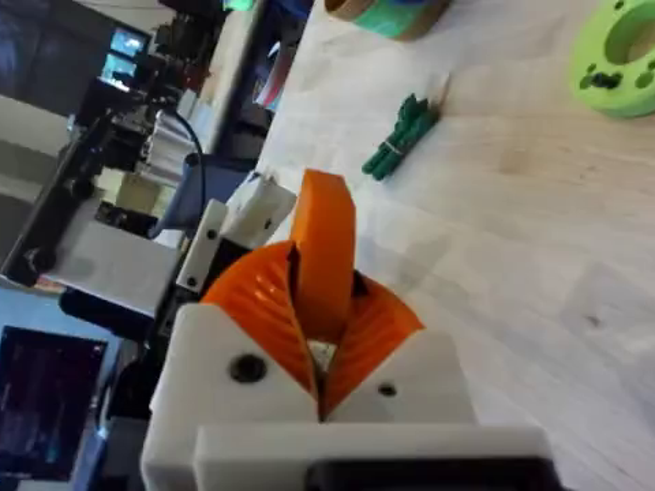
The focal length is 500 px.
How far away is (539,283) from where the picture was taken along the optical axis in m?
0.32

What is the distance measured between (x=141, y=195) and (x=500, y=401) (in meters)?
2.55

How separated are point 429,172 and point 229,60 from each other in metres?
2.27

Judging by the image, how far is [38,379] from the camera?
6.221 feet

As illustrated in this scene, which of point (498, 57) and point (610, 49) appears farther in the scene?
point (498, 57)

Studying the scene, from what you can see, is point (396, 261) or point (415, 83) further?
point (415, 83)

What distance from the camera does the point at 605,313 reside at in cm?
27.8

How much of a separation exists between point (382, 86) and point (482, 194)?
0.866 feet

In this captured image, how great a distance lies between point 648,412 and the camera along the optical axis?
0.25 m

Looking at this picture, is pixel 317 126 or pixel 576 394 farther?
pixel 317 126

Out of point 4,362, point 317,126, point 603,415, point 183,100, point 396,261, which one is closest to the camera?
point 603,415

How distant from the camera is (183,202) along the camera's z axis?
1.58 m

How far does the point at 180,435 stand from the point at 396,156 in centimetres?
42.0

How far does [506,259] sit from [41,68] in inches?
266.20

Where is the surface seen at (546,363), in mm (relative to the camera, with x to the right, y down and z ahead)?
(130, 70, 303)

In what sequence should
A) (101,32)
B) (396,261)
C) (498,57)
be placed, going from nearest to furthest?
(498,57), (396,261), (101,32)

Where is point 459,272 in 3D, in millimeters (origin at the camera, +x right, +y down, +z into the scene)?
(102, 21, 392)

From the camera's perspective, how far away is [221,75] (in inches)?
101.09

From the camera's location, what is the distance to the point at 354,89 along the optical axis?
676 millimetres

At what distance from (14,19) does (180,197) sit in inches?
218.13

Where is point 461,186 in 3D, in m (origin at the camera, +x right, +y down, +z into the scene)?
(0.111, -0.049, 0.418)

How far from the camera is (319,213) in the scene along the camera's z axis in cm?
18.9

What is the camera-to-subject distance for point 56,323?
3076mm
